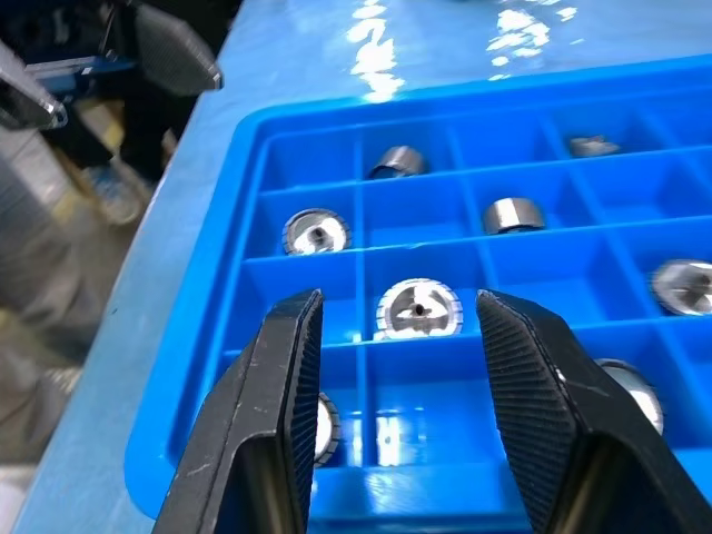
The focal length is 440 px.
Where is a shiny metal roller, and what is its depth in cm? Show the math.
Position in the image: (507, 216)
Opposite edges: (483, 218), (540, 212)
Apparent size = sqrt((540 - 483)**2 + (218 - 212)**2) = 57 px
Real size ~ 2.5 cm
Depth = focal length * real size / apparent size = 440 * 2.5 / 57 = 19.3 cm
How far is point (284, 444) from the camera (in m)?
0.063
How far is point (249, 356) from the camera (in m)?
0.072
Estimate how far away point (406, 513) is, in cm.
10.6
